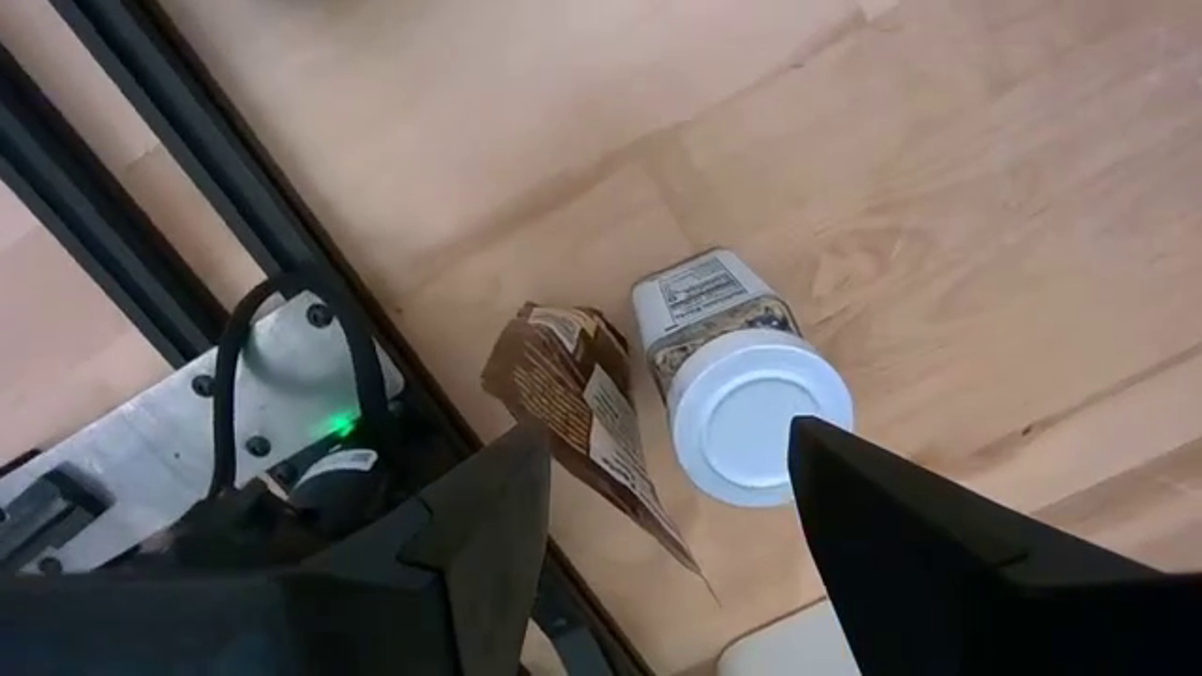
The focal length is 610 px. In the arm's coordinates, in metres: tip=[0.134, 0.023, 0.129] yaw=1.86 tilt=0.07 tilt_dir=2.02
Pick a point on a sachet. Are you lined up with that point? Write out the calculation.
Sachet: at (577, 414)
Where the gripper would land: (609, 275)
Error right in the image ≈ -0.015 m
Error up in the image ≈ -0.013 m
Image right, in the arm's axes = (cos(yaw), sin(yaw)) = (cos(1.86), sin(1.86)) = (-0.285, 0.958)
Image up, in the arm's axes = (-sin(yaw), cos(yaw)) = (-0.958, -0.285)
Move = error right × image right + error up × image up = -0.015 × (-0.285, 0.958) + (-0.013) × (-0.958, -0.285) = (0.017, -0.011) m
Target = tip + move = (0.134, 0.023) + (0.017, -0.011) = (0.151, 0.012) m
Distance to move = √(0.017² + (-0.011)²) = 0.02025 m
Lined up (within 0.02 m)? 0.02025 ≥ 0.02, so no
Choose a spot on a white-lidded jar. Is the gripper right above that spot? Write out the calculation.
White-lidded jar: at (739, 376)
Where the gripper would land: (609, 275)
Error right in the image ≈ 0.023 m
Error up in the image ≈ -0.001 m
Image right, in the arm's axes = (cos(yaw), sin(yaw)) = (cos(1.86), sin(1.86)) = (-0.285, 0.958)
Image up, in the arm's axes = (-sin(yaw), cos(yaw)) = (-0.958, -0.285)
Move = error right × image right + error up × image up = 0.023 × (-0.285, 0.958) + (-0.001) × (-0.958, -0.285) = (-0.006, 0.022) m
Target = tip + move = (0.134, 0.023) + (-0.006, 0.022) = (0.128, 0.045) m
Distance to move = √((-0.006)² + 0.022²) = 0.023 m
Lined up (within 0.02 m)? 0.023 ≥ 0.02, so no
